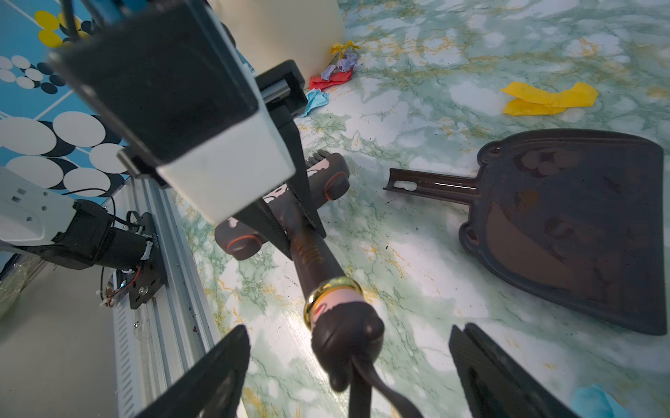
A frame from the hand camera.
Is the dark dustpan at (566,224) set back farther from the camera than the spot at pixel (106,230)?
Nope

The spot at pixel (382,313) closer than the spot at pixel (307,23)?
Yep

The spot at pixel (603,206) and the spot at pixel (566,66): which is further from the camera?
The spot at pixel (566,66)

